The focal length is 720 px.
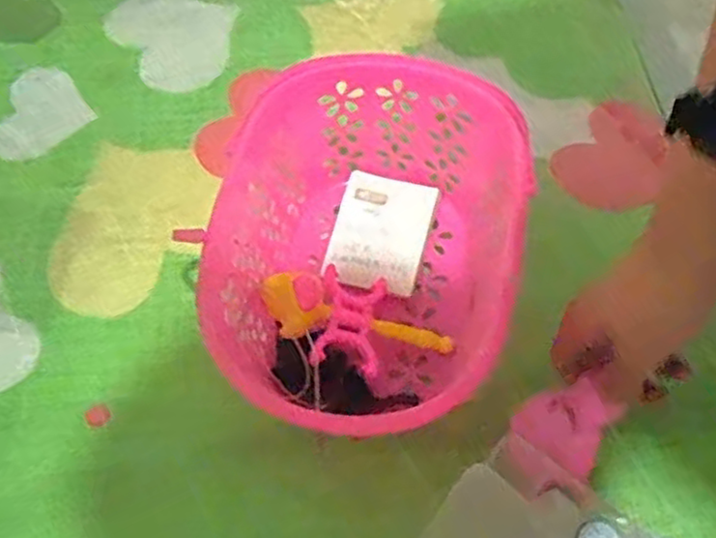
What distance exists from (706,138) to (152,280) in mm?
398

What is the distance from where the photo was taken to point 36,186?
58.9 centimetres

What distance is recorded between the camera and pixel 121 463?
49.0cm

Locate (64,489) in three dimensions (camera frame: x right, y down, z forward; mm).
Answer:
(-193, 144, 474)

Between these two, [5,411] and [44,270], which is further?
[44,270]

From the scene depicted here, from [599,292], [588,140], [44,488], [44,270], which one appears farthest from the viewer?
[588,140]

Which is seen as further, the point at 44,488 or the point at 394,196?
the point at 394,196

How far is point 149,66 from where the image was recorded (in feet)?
2.21

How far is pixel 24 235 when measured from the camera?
0.57 metres

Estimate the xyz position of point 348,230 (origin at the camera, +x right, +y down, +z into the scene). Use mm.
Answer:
(-7, -30, 560)

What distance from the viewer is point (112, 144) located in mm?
618

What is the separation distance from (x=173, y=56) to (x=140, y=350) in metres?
0.30

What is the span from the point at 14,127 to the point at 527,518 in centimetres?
51.3

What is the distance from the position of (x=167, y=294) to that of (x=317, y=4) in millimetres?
347

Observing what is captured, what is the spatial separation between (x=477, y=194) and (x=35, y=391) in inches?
13.55

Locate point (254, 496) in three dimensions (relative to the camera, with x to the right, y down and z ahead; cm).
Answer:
(-7.0, 15.5, 49.1)

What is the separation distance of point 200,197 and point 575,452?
350 mm

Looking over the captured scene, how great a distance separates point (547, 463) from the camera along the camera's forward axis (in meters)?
0.47

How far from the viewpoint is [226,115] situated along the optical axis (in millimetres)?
643

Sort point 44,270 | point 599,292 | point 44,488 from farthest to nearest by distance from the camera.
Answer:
point 44,270, point 44,488, point 599,292

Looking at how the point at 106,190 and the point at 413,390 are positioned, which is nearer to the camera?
the point at 413,390

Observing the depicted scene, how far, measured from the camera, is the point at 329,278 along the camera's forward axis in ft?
1.69

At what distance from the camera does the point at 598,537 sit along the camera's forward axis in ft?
1.48
